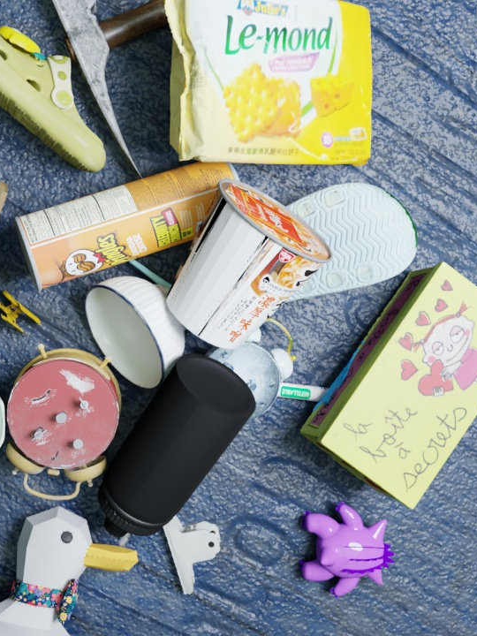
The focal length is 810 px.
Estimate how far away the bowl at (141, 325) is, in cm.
81.4
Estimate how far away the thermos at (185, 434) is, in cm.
80.4
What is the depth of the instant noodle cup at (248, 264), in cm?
75.5
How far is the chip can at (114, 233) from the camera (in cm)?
79.9
